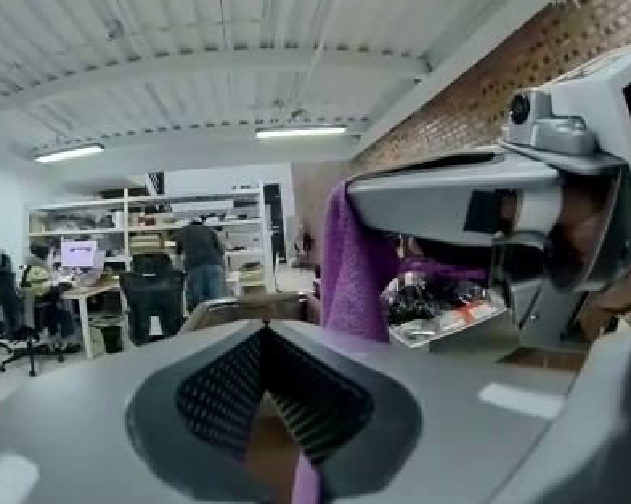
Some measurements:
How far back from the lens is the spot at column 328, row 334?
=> 10.5 cm
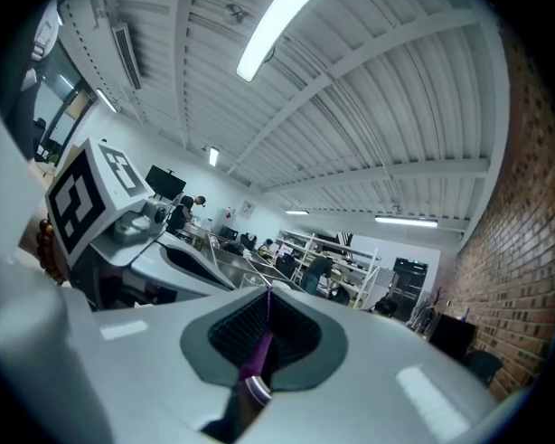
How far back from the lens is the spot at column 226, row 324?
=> 6.7 cm
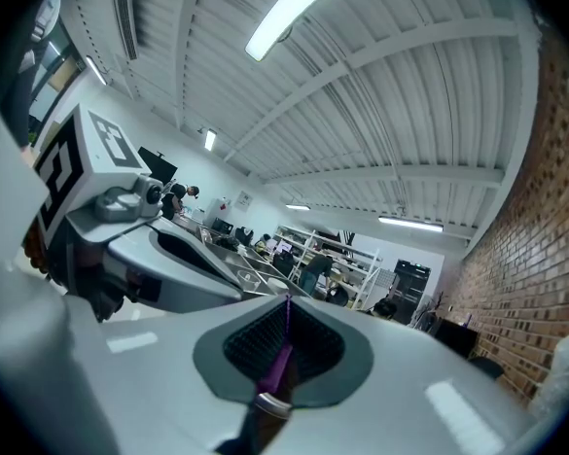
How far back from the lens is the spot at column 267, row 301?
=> 10.4 cm
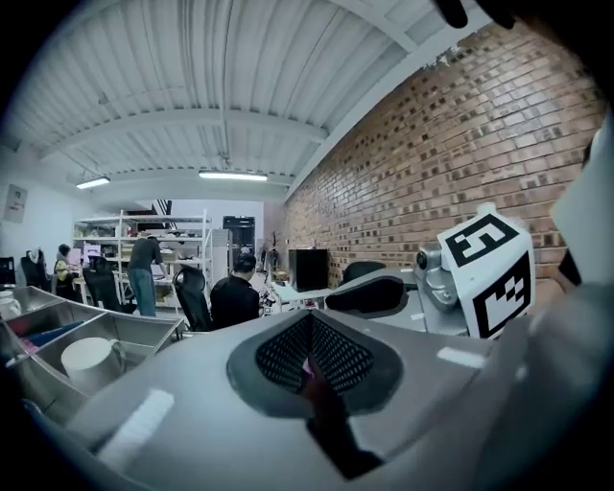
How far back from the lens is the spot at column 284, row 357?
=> 7.3 cm
